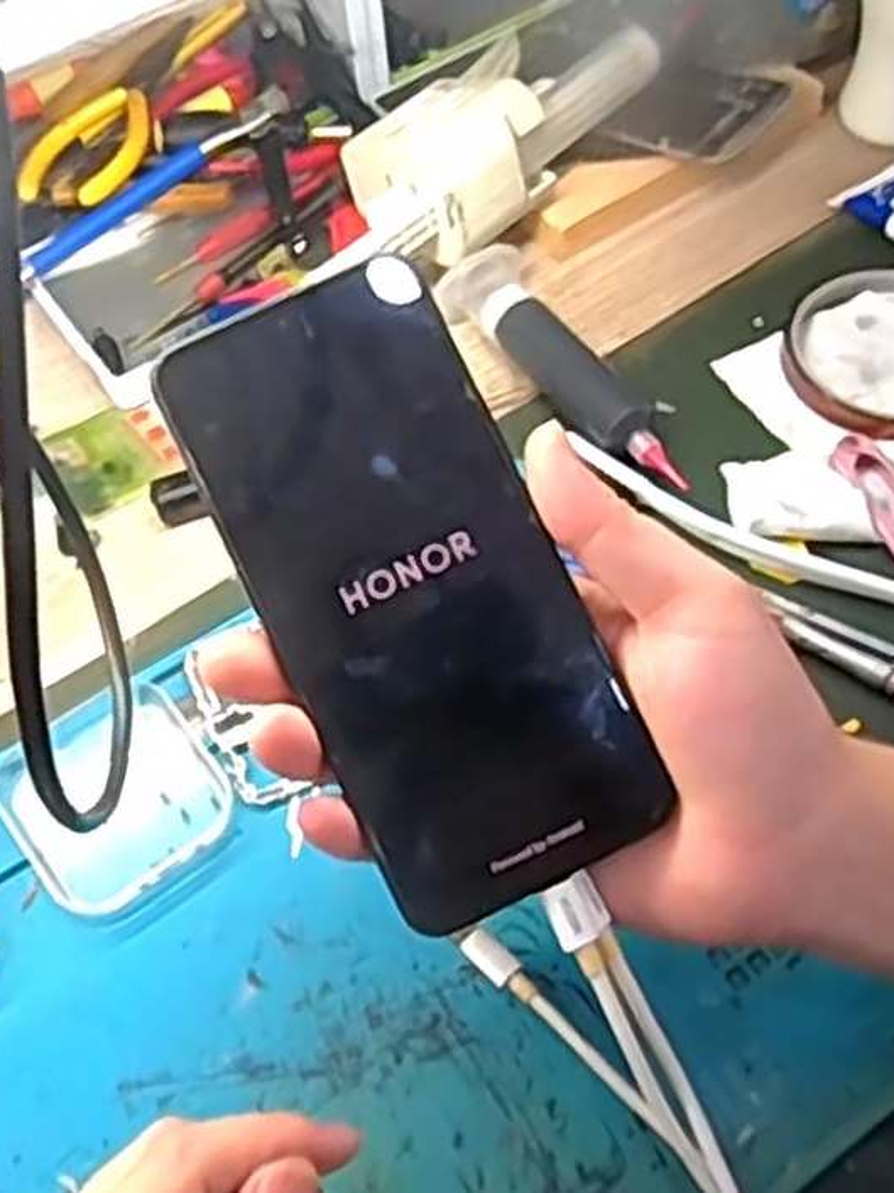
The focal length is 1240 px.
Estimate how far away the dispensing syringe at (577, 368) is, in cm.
48.6
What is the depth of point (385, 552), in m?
0.31
